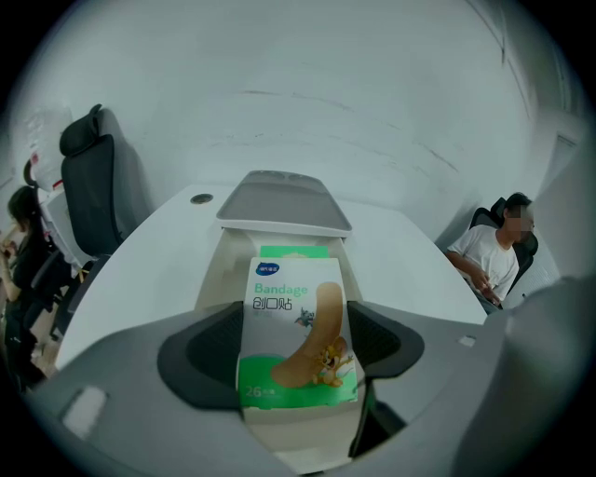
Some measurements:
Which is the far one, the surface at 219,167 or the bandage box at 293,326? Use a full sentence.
Between the bandage box at 293,326 and the surface at 219,167, the one that lies farther from the camera is the surface at 219,167.
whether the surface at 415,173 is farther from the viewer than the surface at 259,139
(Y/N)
Y
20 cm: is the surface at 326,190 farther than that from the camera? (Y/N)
Y
